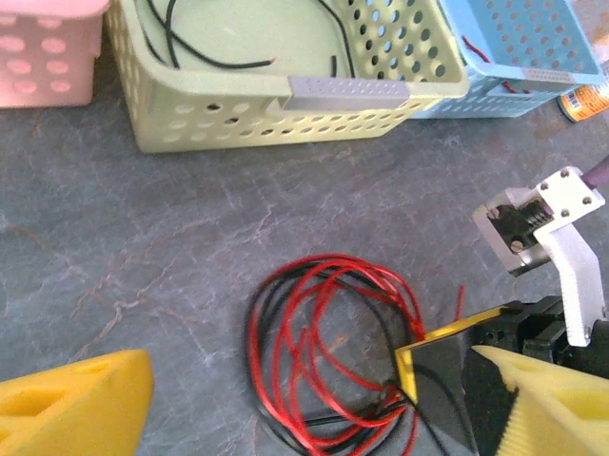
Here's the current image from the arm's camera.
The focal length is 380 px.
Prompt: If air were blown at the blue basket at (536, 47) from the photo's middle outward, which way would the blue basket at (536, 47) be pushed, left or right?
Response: right

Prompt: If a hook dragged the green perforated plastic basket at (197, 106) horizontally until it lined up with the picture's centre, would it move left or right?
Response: right

